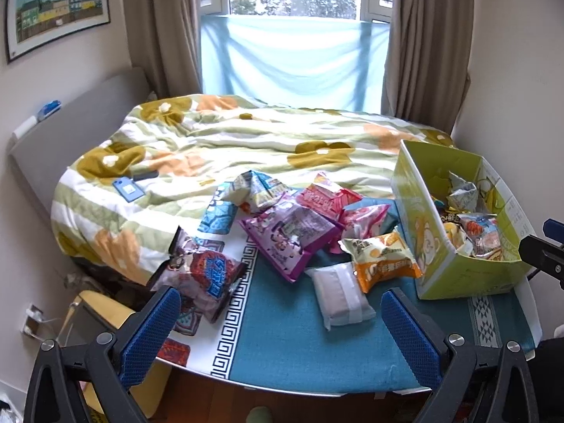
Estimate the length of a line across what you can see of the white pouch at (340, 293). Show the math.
Physical span ~ 6.3 cm
Edge pixels: (317, 302), (359, 287)
Span in the image = sqrt((359 - 317)**2 + (302 - 287)**2) = 45 px
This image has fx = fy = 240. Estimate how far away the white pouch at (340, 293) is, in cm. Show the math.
Depth = focal length * physical span / span in the image = 240 * 6.3 / 45 = 33.6 cm
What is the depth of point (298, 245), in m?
0.364
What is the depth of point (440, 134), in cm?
110.9
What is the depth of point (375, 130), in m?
1.019
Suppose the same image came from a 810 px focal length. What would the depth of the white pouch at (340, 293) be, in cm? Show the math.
Depth = focal length * physical span / span in the image = 810 * 6.3 / 45 = 113.4 cm
